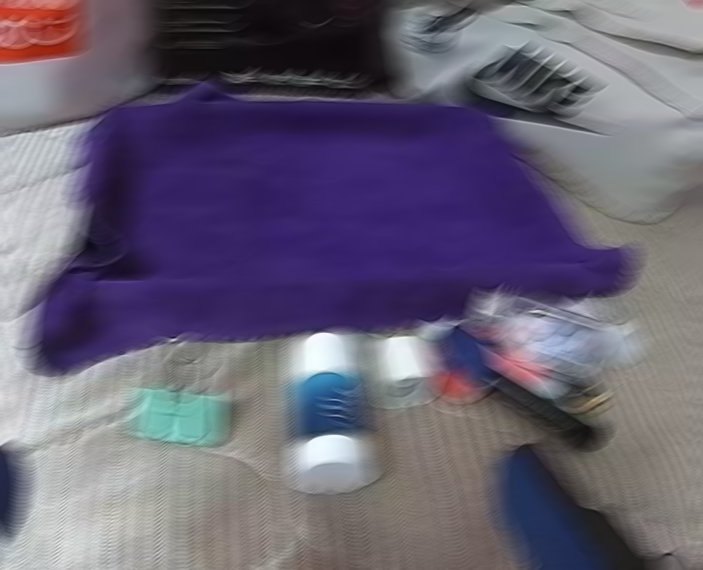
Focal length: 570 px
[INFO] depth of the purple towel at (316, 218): 39.7cm
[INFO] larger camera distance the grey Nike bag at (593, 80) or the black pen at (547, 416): The grey Nike bag
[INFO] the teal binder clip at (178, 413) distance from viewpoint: 26.6cm
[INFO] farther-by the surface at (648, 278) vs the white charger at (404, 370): 12.8cm
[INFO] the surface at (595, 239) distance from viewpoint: 44.2cm
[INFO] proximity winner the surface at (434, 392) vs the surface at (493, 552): The surface at (493, 552)
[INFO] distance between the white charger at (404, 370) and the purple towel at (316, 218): 15.0cm
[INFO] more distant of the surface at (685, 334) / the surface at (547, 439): The surface at (685, 334)
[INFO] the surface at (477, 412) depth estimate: 30.7cm
